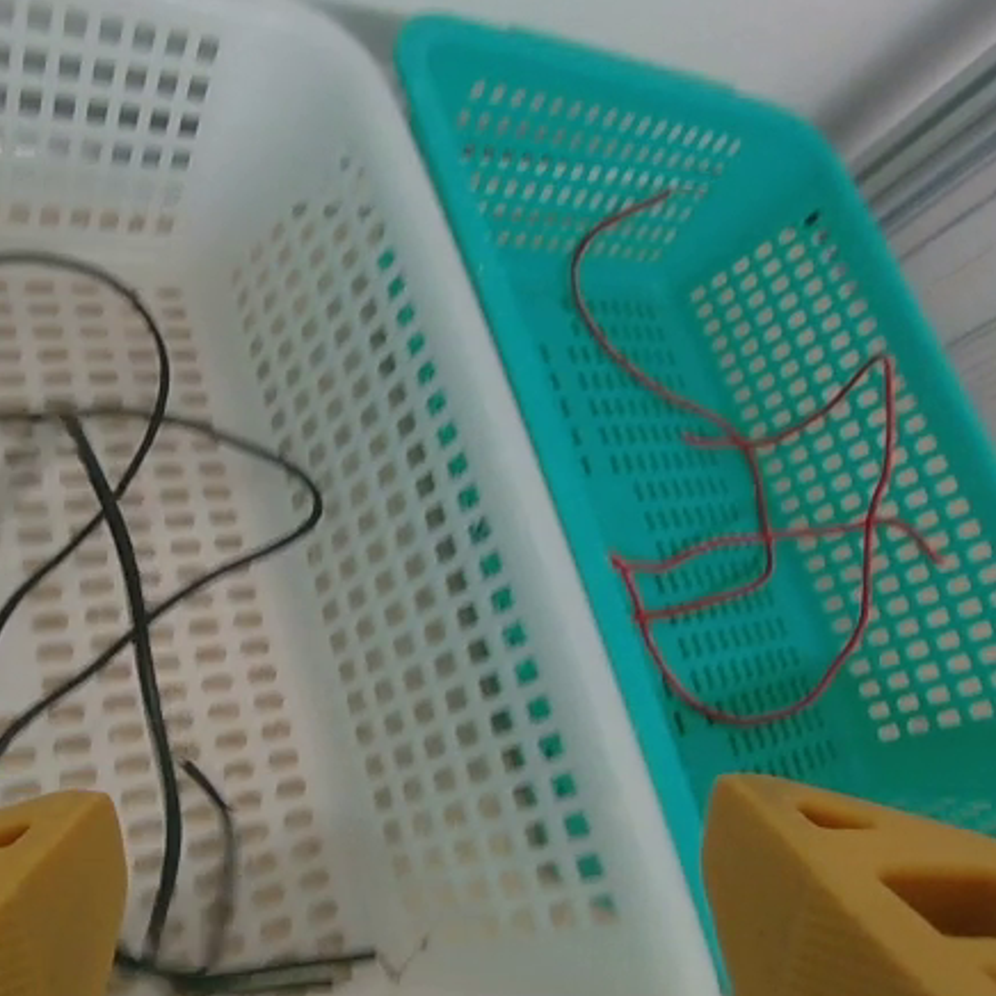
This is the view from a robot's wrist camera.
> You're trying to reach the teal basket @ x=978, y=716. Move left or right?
Right.
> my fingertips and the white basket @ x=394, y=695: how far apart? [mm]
189mm.
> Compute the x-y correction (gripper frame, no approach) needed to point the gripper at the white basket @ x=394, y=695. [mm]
Left by 3mm; down by 108mm.
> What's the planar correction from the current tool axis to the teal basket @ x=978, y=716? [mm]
Right by 252mm; down by 185mm.
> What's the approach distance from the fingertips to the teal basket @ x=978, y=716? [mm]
237mm.
